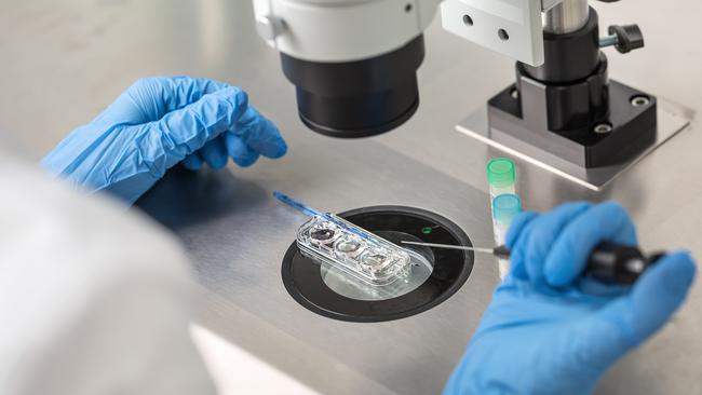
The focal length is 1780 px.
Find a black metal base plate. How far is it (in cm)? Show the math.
Pixel: (394, 308)
Edges: (291, 293), (470, 245)
Span in pixels = sqrt((470 - 291)^2 + (293 - 245)^2) = 185 px
Real span: about 10.4 cm
Depth = focal length * real span / span in pixels = 1780 * 10.4 / 185 = 100.1 cm
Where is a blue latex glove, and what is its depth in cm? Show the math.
Pixel: (164, 135)
Edges: (41, 163), (261, 116)
Span in pixels = sqrt((261 - 41)^2 + (163 - 116)^2) = 225 px
Real span: about 13.6 cm
Depth = focal length * real span / span in pixels = 1780 * 13.6 / 225 = 107.6 cm
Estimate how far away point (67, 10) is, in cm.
126.6
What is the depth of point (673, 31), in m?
1.147
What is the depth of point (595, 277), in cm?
84.1
